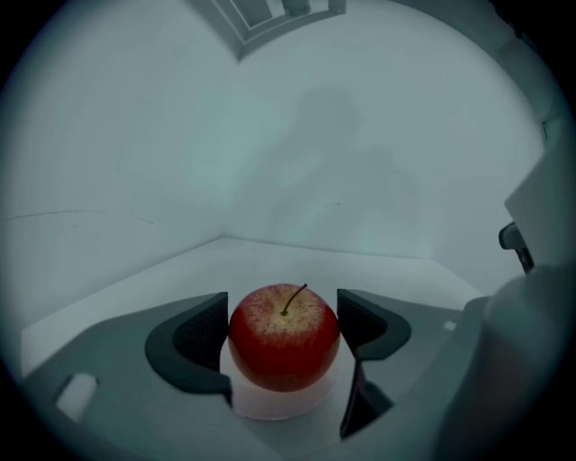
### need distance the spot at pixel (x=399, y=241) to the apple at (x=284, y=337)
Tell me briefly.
Around 509 mm, point to point.

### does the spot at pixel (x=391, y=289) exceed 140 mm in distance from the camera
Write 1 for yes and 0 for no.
1

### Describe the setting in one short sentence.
It is a plain, pale space with light walls, seen through a round, dark-edged view.

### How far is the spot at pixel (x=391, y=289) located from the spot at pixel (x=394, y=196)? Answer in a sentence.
They're about 301 mm apart.

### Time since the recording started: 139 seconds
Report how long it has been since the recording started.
139 seconds

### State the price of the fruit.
Can't tell from the photo.

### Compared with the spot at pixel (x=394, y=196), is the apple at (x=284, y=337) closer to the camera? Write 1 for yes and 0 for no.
1

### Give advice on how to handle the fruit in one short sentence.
Hold it gently around its sides so that it doesn't bruise.

